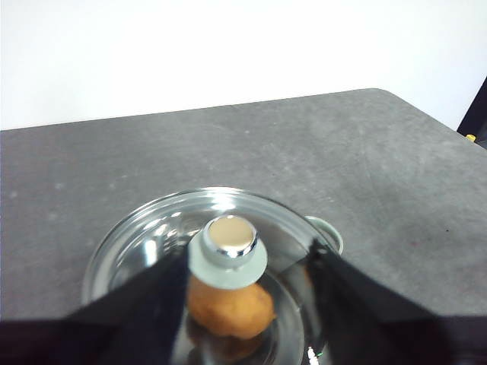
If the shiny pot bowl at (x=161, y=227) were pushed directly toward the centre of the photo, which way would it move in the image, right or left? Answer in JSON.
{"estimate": "right"}

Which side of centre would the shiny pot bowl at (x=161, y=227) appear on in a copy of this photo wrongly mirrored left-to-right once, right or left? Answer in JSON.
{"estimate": "right"}

